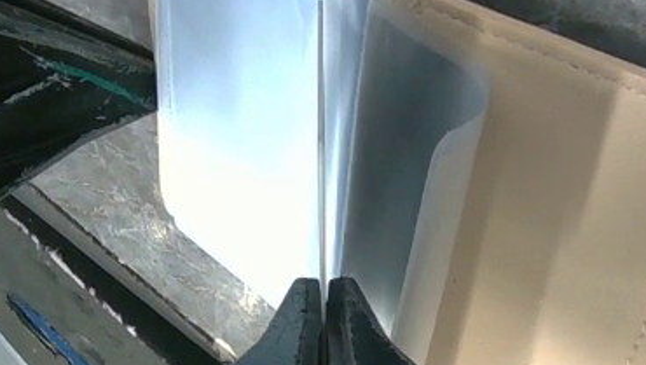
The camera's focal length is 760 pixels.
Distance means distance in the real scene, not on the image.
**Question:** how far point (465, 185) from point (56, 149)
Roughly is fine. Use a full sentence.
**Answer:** The actual distance between point (465, 185) and point (56, 149) is close to 12 centimetres.

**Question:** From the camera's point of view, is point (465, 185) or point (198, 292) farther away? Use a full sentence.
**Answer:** Between point (198, 292) and point (465, 185), the more distant from the lens is point (198, 292).

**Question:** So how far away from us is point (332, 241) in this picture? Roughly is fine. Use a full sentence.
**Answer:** Relative to the camera, point (332, 241) sits at a depth of 19 centimetres.

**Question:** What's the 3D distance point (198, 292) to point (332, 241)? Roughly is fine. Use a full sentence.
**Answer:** The actual distance between point (198, 292) and point (332, 241) is close to 10 centimetres.

